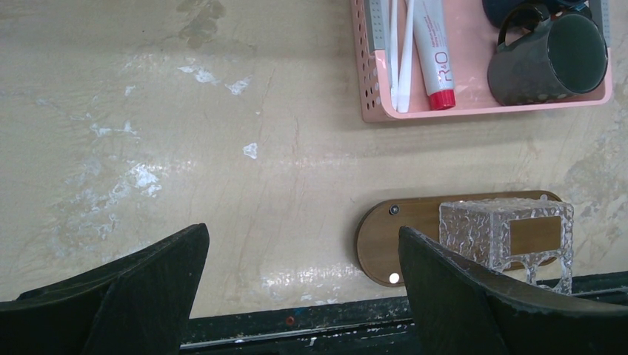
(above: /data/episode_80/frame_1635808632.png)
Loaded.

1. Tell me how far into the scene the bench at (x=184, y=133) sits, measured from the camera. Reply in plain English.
The bench at (x=184, y=133) sits about 33.3 centimeters away.
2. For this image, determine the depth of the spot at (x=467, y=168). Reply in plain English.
42.0 centimeters or so.
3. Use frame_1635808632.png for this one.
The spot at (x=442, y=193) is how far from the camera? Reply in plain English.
Estimated at 41.1 centimeters.
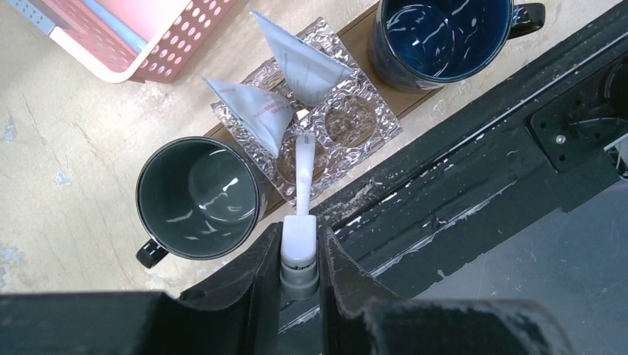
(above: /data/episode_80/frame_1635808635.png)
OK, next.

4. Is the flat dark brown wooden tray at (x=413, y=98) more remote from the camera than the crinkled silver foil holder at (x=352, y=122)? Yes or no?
Yes.
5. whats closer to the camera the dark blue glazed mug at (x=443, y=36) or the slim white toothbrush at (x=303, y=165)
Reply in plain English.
the slim white toothbrush
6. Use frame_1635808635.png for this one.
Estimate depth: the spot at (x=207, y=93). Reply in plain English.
About 33.0 centimeters from the camera.
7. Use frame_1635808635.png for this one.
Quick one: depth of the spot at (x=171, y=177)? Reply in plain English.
Depth: 26.7 centimeters.
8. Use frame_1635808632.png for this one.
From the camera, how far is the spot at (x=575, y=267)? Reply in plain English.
Roughly 46.9 centimeters from the viewpoint.
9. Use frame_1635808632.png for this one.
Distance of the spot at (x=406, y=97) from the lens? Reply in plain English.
I'd estimate 38.2 centimeters.
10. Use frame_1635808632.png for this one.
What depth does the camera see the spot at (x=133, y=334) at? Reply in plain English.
About 8.8 centimeters from the camera.
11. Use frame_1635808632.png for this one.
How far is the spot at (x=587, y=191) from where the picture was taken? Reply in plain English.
That's 47.2 centimeters.
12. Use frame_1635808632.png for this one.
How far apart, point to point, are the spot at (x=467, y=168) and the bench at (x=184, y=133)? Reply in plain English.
Looks like 34.9 centimeters.
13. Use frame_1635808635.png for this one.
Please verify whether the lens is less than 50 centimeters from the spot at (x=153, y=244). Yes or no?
Yes.
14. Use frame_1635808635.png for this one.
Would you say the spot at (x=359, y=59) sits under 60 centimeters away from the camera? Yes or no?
Yes.
